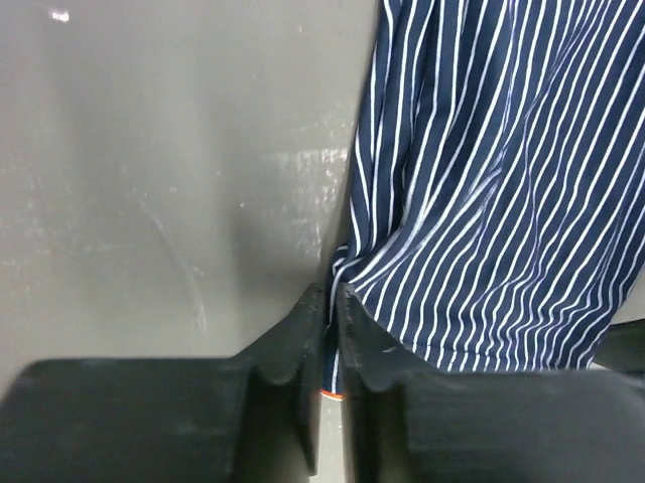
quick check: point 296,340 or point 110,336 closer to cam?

point 296,340

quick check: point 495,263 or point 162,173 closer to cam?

point 162,173

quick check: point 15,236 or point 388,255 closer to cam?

point 15,236

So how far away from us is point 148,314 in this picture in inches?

5.2 inches

